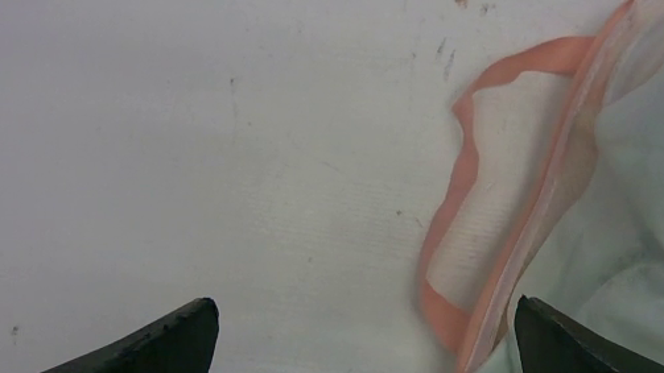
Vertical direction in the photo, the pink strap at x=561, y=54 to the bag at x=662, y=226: down.
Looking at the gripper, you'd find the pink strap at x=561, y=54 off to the right in this shot.
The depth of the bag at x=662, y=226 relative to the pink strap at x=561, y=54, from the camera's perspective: closer.
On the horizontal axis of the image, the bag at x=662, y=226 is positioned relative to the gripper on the right.
